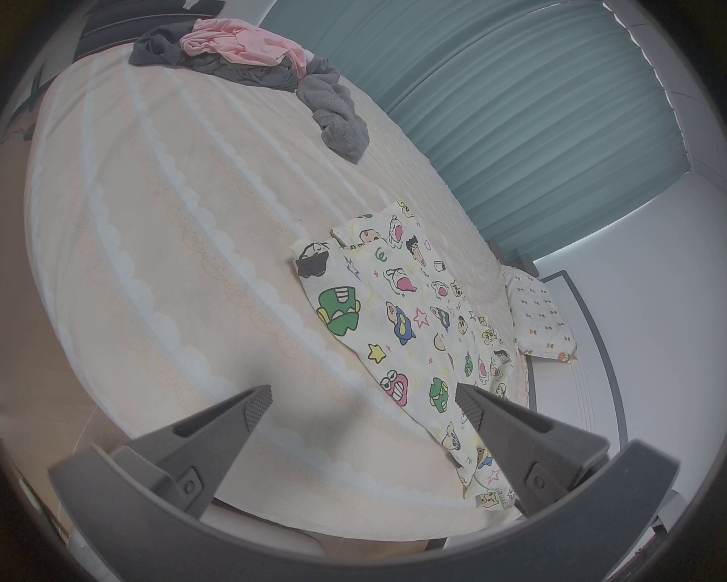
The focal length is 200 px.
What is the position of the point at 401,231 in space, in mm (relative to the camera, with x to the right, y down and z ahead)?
(68, -104, 332)

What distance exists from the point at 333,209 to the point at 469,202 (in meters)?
1.53

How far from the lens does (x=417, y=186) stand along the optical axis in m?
0.58

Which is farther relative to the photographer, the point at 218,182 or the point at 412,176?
the point at 412,176

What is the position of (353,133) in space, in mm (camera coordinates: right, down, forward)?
(-17, -292, 306)

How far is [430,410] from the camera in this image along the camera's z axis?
21.9cm

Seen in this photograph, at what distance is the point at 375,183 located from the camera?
367 mm

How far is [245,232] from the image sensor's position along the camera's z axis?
0.16 m

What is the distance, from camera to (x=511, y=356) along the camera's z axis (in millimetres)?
447

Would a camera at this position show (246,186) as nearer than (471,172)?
Yes

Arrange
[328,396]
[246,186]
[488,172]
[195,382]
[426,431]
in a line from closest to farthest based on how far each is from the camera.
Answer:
[195,382], [328,396], [246,186], [426,431], [488,172]

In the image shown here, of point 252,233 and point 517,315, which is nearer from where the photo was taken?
point 252,233

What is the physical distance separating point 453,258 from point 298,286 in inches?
17.51

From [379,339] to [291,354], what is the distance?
3.65 inches

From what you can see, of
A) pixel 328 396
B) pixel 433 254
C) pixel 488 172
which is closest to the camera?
pixel 328 396

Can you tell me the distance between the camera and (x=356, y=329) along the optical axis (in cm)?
19.0

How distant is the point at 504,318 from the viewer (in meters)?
0.74

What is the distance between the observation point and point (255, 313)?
0.464ft

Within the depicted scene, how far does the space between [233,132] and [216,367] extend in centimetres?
28.4

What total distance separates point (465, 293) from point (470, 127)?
135.1cm

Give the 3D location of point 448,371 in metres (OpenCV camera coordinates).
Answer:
(0.123, 0.115, 0.255)

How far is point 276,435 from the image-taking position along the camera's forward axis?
0.12 m

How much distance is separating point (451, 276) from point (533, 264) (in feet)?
5.11
